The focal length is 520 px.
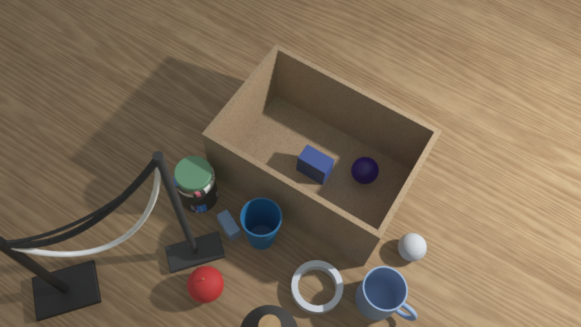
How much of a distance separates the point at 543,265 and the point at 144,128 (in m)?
0.901

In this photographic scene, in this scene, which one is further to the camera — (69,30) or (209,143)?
(69,30)

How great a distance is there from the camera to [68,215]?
106.5 cm

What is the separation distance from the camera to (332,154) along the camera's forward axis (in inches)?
45.47

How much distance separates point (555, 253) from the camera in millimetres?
1077

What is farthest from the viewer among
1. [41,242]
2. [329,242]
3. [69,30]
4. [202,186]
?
[69,30]

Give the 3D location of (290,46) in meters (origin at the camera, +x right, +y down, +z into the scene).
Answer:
(-0.001, -0.292, 1.293)

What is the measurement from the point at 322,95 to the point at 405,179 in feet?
0.851

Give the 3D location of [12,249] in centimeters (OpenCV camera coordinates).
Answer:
(-40.7, 12.6, 75.9)

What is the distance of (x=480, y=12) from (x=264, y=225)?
0.826 m

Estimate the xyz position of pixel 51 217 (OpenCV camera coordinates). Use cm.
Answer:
(-49.0, 11.0, 106.1)

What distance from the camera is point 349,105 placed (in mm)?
1084

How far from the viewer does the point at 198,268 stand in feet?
3.194

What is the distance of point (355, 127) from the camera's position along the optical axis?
113.9 centimetres

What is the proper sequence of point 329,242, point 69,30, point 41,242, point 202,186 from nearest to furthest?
1. point 41,242
2. point 202,186
3. point 329,242
4. point 69,30

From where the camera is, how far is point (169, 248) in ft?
3.370

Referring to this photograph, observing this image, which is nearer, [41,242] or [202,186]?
[41,242]

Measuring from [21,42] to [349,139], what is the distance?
2.717ft

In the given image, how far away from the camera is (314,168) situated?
1.075m

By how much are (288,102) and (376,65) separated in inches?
9.79

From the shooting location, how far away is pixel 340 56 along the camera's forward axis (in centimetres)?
128.5

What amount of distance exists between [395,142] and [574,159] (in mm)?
434
